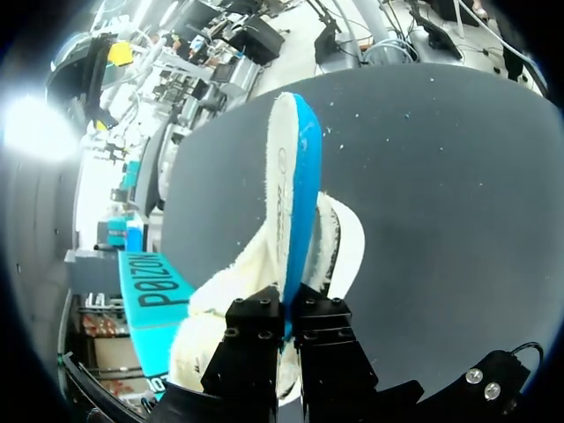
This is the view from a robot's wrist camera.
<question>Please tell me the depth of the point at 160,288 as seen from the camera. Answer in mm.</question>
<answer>around 283 mm</answer>
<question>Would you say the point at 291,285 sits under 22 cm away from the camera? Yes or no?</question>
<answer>yes</answer>
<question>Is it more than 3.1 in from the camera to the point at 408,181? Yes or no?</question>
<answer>yes</answer>
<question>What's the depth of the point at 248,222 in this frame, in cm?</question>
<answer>around 24.2 cm</answer>
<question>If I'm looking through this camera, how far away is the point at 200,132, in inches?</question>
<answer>around 16.4 in</answer>
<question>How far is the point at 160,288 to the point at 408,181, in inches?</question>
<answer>around 16.4 in</answer>
